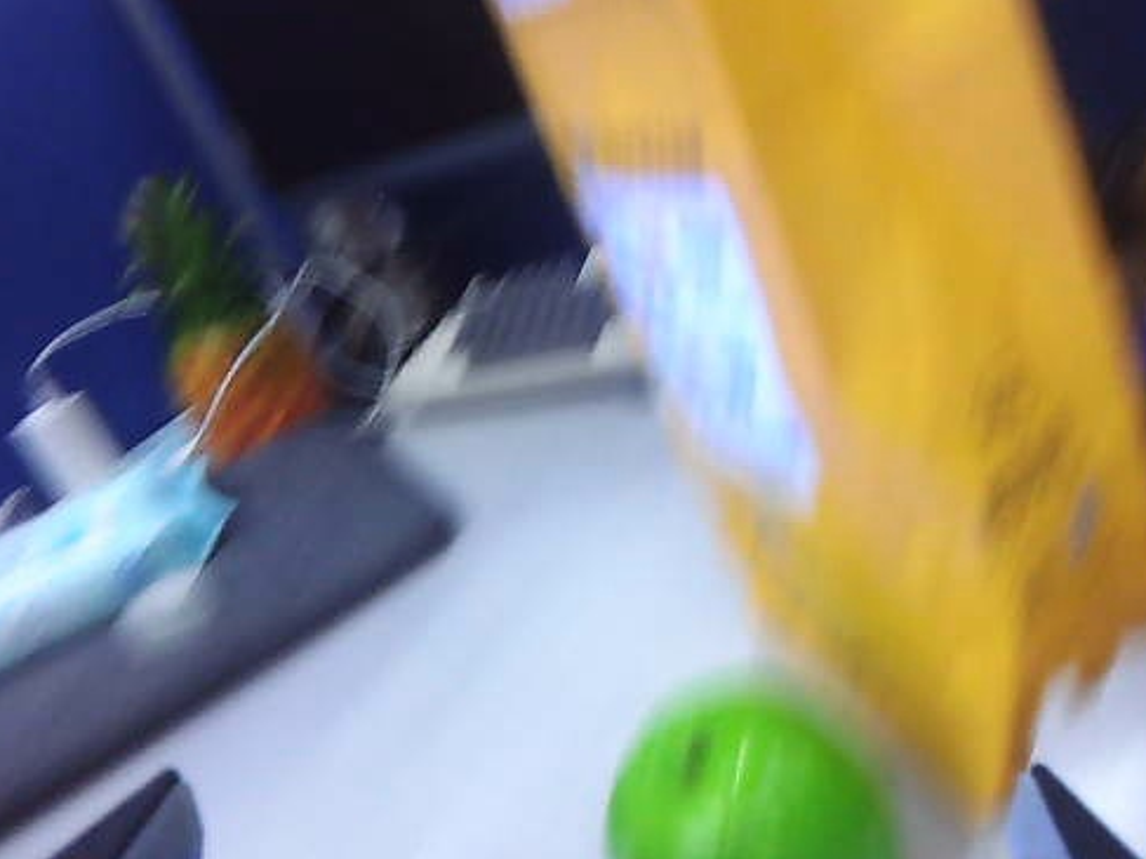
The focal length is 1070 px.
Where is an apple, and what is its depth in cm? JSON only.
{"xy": [751, 817], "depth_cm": 27.7}
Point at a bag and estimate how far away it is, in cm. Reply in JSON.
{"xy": [883, 278], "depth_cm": 27.3}
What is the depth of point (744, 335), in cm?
29.5
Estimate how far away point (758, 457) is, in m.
0.333
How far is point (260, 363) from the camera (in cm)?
80.2
